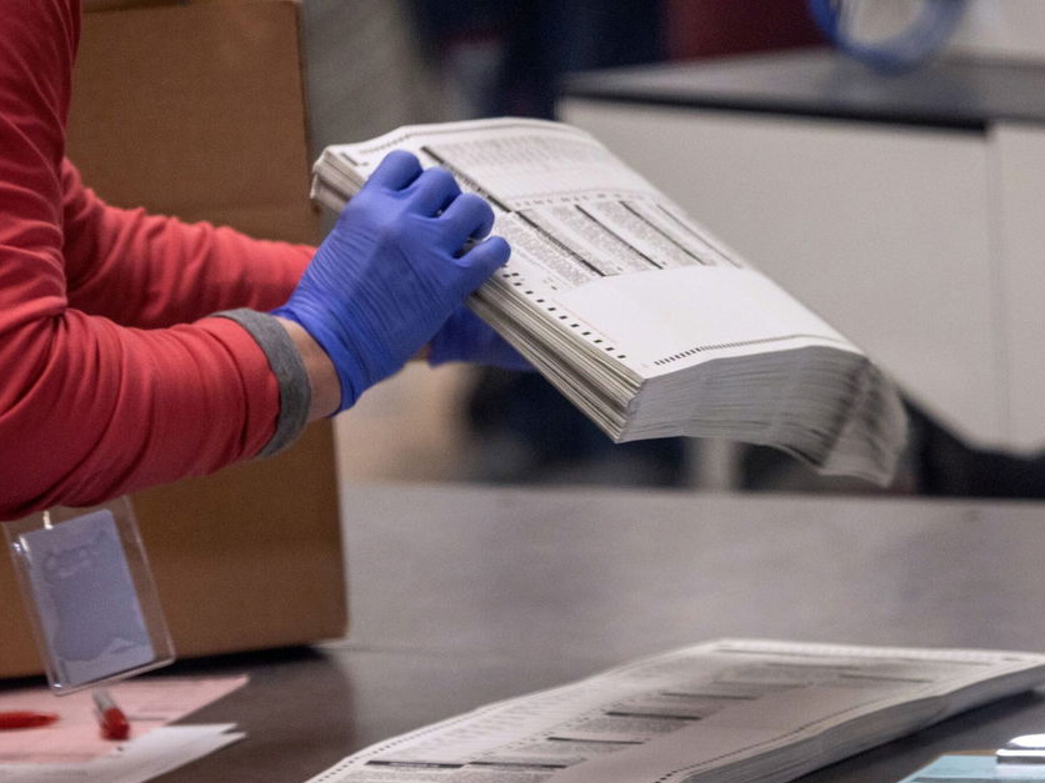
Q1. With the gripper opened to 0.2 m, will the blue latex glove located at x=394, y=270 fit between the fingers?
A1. Yep

